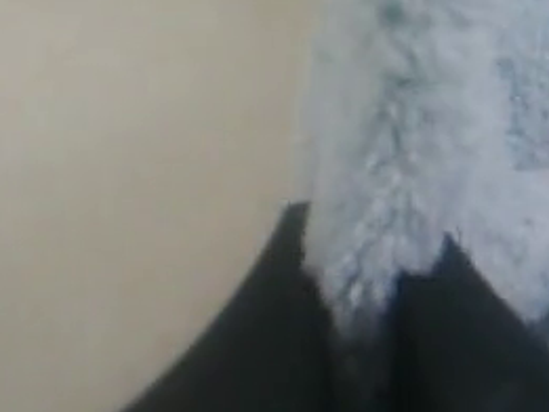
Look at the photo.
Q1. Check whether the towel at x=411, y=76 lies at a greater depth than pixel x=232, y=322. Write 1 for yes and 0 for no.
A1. 1

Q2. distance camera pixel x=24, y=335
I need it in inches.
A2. Roughly 14.0 in.

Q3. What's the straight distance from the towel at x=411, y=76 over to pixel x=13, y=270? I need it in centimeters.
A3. The distance is about 26.5 cm.

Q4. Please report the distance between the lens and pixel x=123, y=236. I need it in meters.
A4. Looks like 0.330 m.

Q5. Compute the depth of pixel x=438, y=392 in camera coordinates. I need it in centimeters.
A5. Approximately 7.8 cm.

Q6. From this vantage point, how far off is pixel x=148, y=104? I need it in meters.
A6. Approximately 0.318 m.

